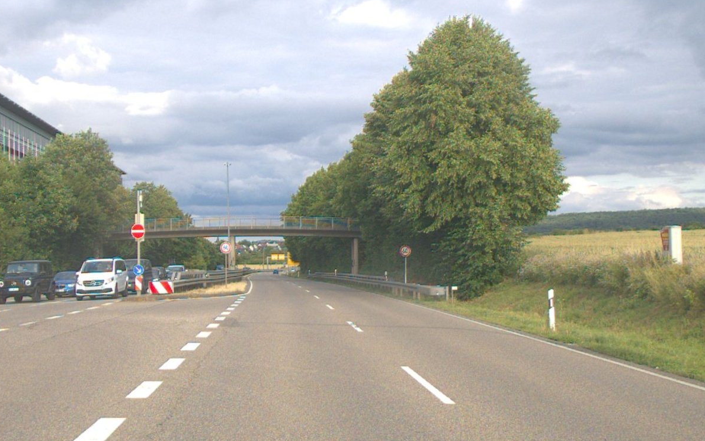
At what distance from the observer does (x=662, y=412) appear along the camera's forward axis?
10.5 metres

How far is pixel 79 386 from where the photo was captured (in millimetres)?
12016

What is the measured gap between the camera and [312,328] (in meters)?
23.6

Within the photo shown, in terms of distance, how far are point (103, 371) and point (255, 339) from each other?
6414 mm

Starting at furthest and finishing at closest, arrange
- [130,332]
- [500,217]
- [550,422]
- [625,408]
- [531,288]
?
1. [500,217]
2. [531,288]
3. [130,332]
4. [625,408]
5. [550,422]

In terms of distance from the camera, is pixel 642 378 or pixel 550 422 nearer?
pixel 550 422

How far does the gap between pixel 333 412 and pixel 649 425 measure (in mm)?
3149

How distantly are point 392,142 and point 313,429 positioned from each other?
3854 centimetres

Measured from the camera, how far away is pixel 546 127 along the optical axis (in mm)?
48117

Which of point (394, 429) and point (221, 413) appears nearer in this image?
point (394, 429)

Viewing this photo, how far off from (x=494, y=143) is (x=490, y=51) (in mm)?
6445

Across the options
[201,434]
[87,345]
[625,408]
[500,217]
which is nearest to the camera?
[201,434]

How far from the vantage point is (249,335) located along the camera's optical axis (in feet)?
67.9

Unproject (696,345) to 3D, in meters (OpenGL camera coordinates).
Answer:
(7.00, -2.43, -19.89)

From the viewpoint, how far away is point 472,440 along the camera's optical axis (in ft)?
28.2

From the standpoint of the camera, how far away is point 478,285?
45853 mm

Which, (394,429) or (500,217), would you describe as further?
(500,217)

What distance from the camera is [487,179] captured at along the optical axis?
146 feet

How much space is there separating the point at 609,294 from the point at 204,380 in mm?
20963

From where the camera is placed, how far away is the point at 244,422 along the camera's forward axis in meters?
9.28

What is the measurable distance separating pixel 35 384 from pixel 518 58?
1645 inches

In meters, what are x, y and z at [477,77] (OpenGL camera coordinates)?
(6.14, 6.67, -47.60)

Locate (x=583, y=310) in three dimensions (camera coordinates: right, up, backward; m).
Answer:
(7.23, -2.71, -30.39)
